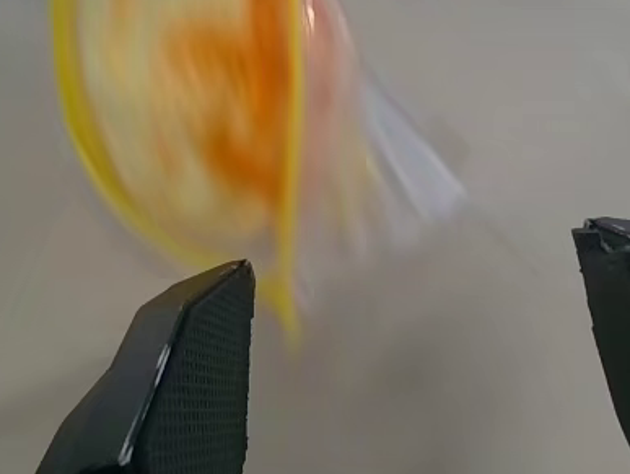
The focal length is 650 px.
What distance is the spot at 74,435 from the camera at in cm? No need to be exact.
Approximately 7 cm.
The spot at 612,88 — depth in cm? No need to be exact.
That's 34 cm.
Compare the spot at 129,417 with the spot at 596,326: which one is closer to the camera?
The spot at 129,417, it seems.
